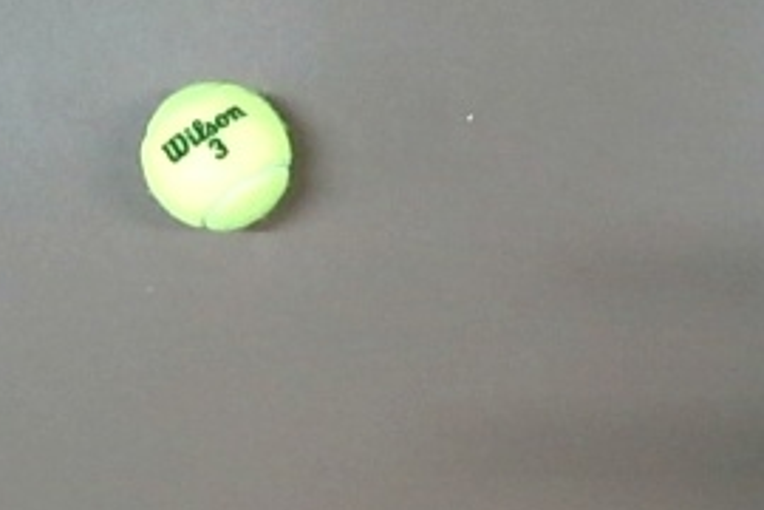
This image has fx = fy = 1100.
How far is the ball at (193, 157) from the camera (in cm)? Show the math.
Real size: about 6.9 cm
Edges: (140, 157), (292, 157)
Size in pixels = 292 - 140 = 152 px
Distance from the camera = focal length * real size / size in pixels = 1100 * 6.9 / 152 = 49.9 cm
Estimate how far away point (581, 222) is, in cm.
55.5
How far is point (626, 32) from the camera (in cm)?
53.8
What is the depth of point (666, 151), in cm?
54.9
